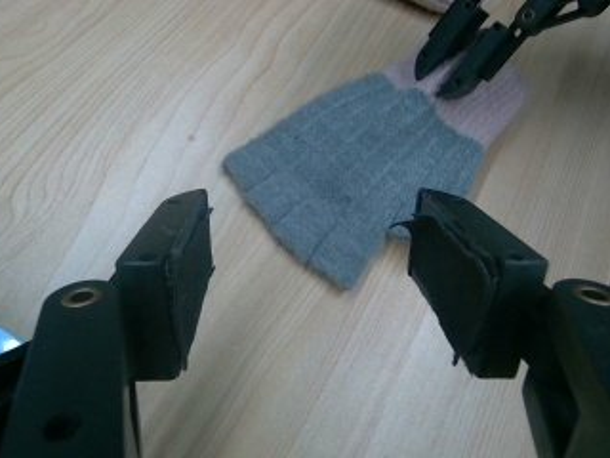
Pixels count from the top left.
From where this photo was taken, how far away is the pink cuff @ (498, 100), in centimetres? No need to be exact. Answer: Looks like 27 centimetres.
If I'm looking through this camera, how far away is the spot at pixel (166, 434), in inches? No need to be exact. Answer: Depth: 6 inches.
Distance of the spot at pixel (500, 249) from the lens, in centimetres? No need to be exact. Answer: About 8 centimetres from the camera.
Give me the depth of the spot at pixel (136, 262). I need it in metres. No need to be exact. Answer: About 0.07 metres.
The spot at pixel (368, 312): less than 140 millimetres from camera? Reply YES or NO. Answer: NO
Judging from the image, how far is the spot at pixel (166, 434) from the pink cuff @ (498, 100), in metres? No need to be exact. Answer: It comes to 0.27 metres.
